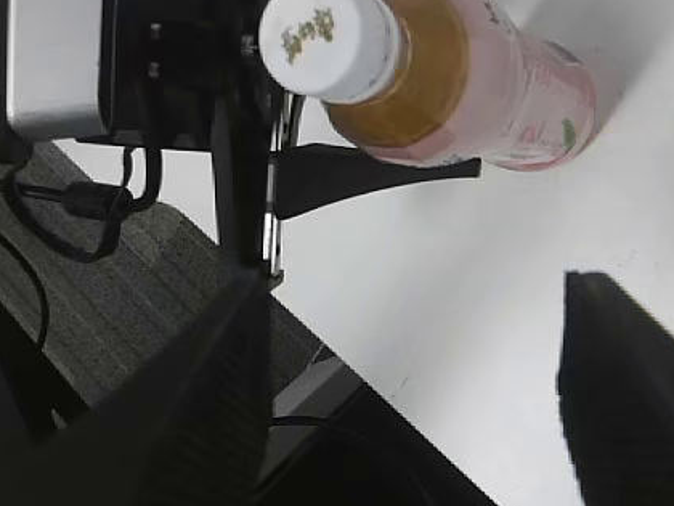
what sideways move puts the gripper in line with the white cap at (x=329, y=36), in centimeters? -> Approximately 2.1cm to the left.
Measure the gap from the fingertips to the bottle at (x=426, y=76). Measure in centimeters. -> Distance is 12.9cm.
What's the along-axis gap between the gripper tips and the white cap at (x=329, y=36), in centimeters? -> Around 10.5cm forward.
